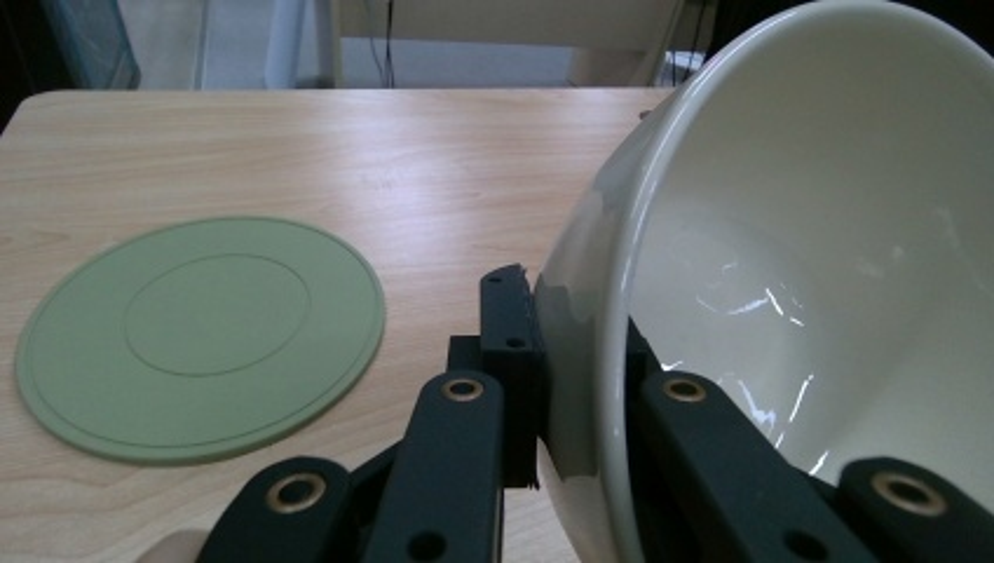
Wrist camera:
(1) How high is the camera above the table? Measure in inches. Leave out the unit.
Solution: 8
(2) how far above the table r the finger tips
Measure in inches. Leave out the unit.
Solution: 5
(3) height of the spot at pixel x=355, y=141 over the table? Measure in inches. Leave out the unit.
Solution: 0
